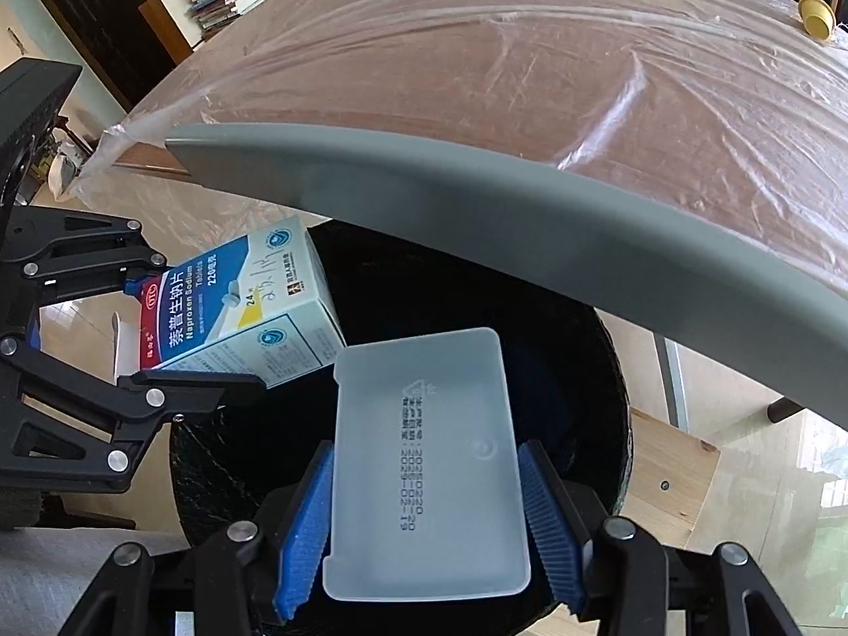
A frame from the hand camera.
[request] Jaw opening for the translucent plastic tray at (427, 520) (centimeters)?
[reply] 4.8cm, roughly.
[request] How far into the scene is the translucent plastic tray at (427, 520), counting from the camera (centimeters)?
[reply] Its depth is about 9.5cm.
